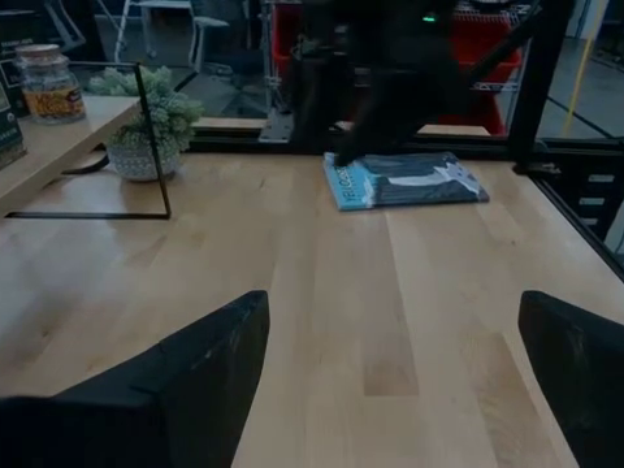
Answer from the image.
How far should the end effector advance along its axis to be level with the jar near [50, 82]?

10.6 inches

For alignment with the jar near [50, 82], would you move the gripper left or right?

left

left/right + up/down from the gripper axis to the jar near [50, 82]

left 10.4 inches, up 2.3 inches

